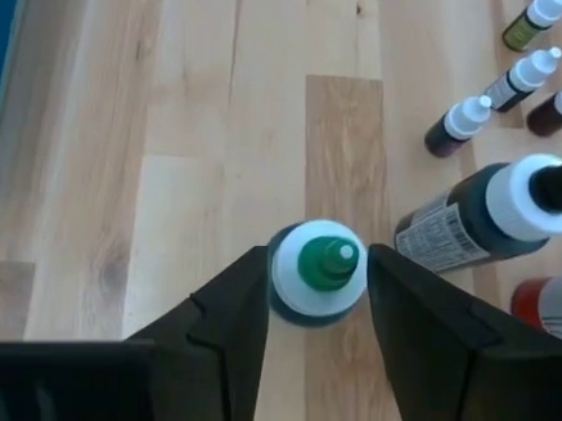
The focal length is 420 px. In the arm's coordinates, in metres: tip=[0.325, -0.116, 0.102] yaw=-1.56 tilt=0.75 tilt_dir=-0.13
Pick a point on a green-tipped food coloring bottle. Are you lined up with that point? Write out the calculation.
Green-tipped food coloring bottle: at (317, 272)
Where the gripper would land if lowered vertically: (322, 265)
Gap right in the picture ~ -0.002 m
Gap up in the picture ~ -0.002 m
Picture right, in the arm's axes = (cos(yaw), sin(yaw)) = (cos(-1.56), sin(-1.56)) = (0.011, -1.000)
Picture up, in the arm's axes = (-sin(yaw), cos(yaw)) = (1.000, 0.011)
Move = gap right * picture right + gap up * picture up = -0.002 * (0.011, -1.000) + (-0.002) * (1.000, 0.011) = (-0.002, 0.002) m
Goal = tip + move = (0.325, -0.116) + (-0.002, 0.002) = (0.323, -0.114) m
Distance to move = sqrt((-0.002)**2 + 0.002**2) = 0.003 m
Lined up (within 0.02 m)? 0.003 < 0.02, so yes
